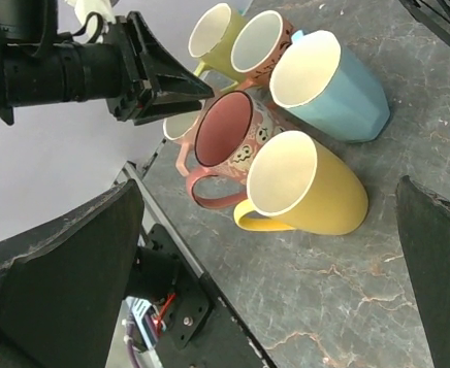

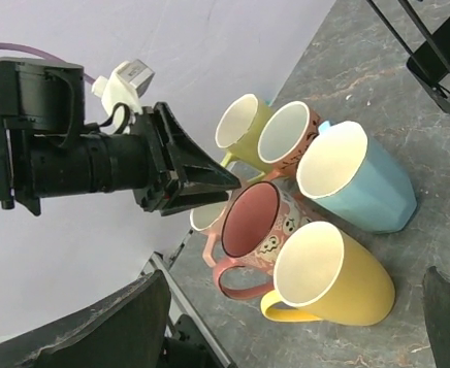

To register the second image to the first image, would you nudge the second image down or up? up
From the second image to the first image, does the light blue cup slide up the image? yes
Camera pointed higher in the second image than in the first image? yes
